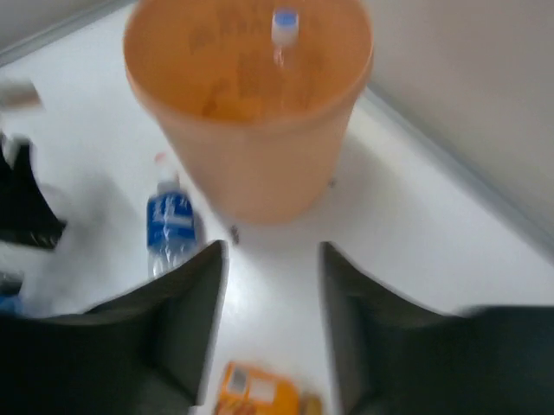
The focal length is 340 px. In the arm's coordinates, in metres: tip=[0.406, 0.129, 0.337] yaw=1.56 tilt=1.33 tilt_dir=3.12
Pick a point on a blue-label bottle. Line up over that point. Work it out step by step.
Blue-label bottle: at (170, 225)
Where the gripper would land: (276, 329)
Offset right in the image ≈ -0.133 m
Offset up in the image ≈ 0.117 m
Image right, in the arm's axes = (cos(yaw), sin(yaw)) = (cos(1.56), sin(1.56)) = (0.011, 1.000)
Image up, in the arm's axes = (-sin(yaw), cos(yaw)) = (-1.000, 0.011)
Move = offset right × image right + offset up × image up = -0.133 × (0.011, 1.000) + 0.117 × (-1.000, 0.011) = (-0.118, -0.132) m
Goal = tip + move = (0.406, 0.129) + (-0.118, -0.132) = (0.288, -0.003) m
Length of the move = √((-0.118)² + (-0.132)²) = 0.177 m
Already lined up (within 0.02 m)? 0.177 ≥ 0.02, so no
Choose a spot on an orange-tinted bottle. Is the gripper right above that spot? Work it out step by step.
Orange-tinted bottle: at (260, 393)
Where the gripper would land: (276, 329)
Offset right in the image ≈ -0.015 m
Offset up in the image ≈ -0.071 m
Image right, in the arm's axes = (cos(yaw), sin(yaw)) = (cos(1.56), sin(1.56)) = (0.011, 1.000)
Image up, in the arm's axes = (-sin(yaw), cos(yaw)) = (-1.000, 0.011)
Move = offset right × image right + offset up × image up = -0.015 × (0.011, 1.000) + (-0.071) × (-1.000, 0.011) = (0.071, -0.016) m
Goal = tip + move = (0.406, 0.129) + (0.071, -0.016) = (0.477, 0.113) m
Length of the move = √(0.071² + (-0.016)²) = 0.073 m
Lined up (within 0.02 m)? 0.073 ≥ 0.02, so no
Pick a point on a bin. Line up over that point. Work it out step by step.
Bin: at (251, 130)
Where the gripper would land: (276, 329)
Offset right in the image ≈ -0.019 m
Offset up in the image ≈ 0.124 m
Image right, in the arm's axes = (cos(yaw), sin(yaw)) = (cos(1.56), sin(1.56)) = (0.011, 1.000)
Image up, in the arm's axes = (-sin(yaw), cos(yaw)) = (-1.000, 0.011)
Move = offset right × image right + offset up × image up = -0.019 × (0.011, 1.000) + 0.124 × (-1.000, 0.011) = (-0.124, -0.018) m
Goal = tip + move = (0.406, 0.129) + (-0.124, -0.018) = (0.282, 0.111) m
Length of the move = √((-0.124)² + (-0.018)²) = 0.125 m
Already lined up (within 0.02 m)? 0.125 ≥ 0.02, so no
